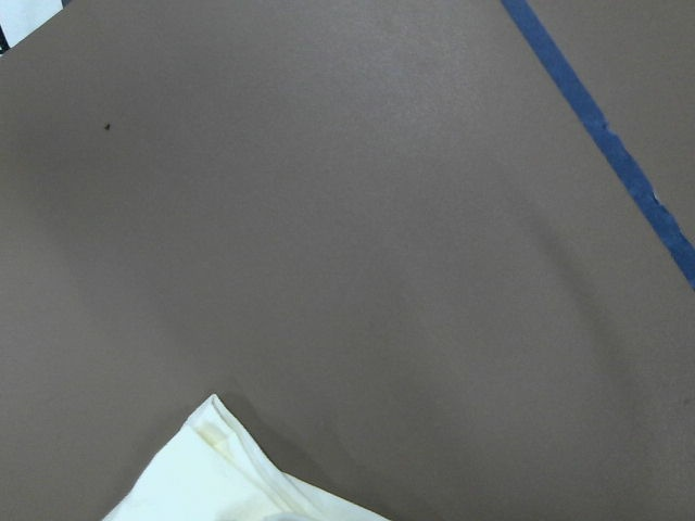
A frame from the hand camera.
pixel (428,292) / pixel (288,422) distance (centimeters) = 9.8
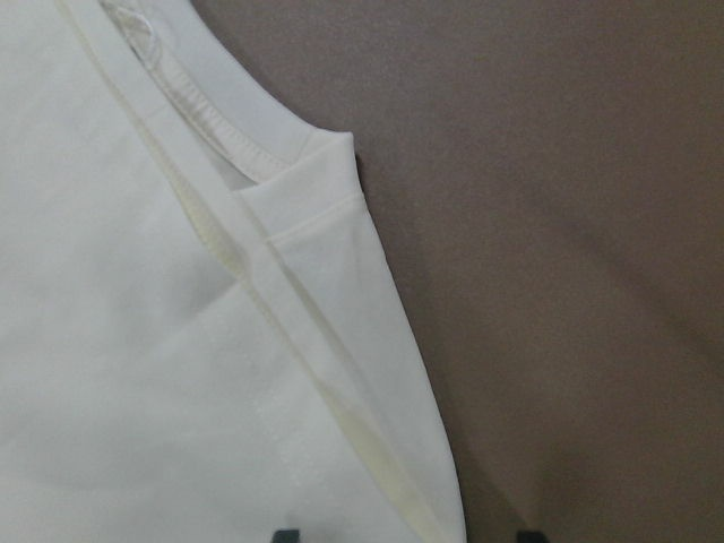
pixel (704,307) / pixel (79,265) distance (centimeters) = 20.9
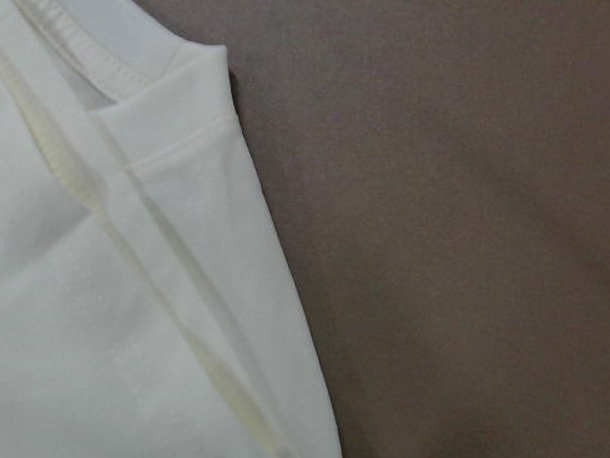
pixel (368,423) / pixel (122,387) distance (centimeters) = 7.0
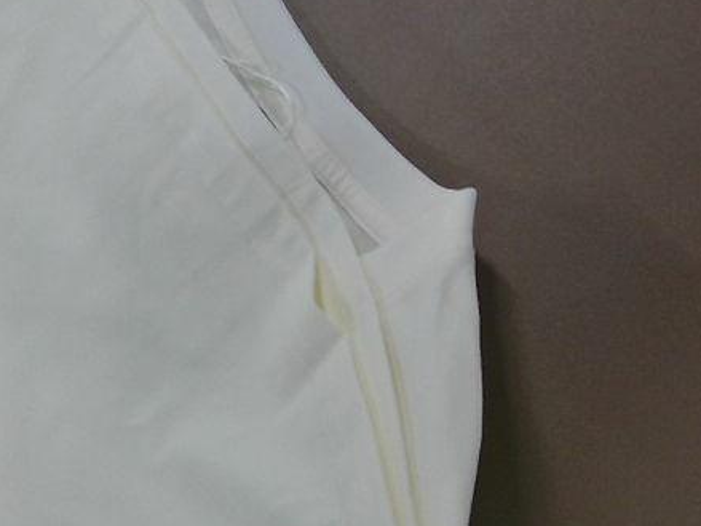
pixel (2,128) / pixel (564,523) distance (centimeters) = 27.2
